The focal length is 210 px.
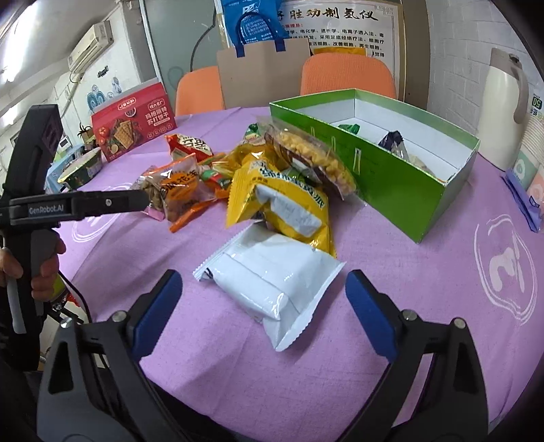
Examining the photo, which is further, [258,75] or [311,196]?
[258,75]

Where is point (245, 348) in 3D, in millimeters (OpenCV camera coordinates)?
(-12, 93, 123)

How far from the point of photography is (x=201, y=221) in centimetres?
22.6

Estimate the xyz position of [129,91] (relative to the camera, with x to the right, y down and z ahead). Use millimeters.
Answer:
(-389, -358, 443)

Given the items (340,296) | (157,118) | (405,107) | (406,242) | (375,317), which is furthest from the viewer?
(157,118)

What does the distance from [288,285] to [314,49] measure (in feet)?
3.691

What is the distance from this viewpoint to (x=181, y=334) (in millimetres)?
135

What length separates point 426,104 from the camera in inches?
28.30

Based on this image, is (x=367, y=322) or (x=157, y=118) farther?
(x=157, y=118)

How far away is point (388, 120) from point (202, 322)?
425 mm

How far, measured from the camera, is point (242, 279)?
0.132m

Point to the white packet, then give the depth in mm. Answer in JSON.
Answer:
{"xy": [272, 275], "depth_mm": 128}

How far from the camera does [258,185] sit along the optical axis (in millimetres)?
138

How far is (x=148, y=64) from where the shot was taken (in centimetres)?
112.9

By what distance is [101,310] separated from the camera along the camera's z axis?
0.151m

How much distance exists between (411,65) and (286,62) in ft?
2.111

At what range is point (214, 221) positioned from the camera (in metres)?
0.223

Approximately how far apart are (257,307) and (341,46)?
1.126 metres
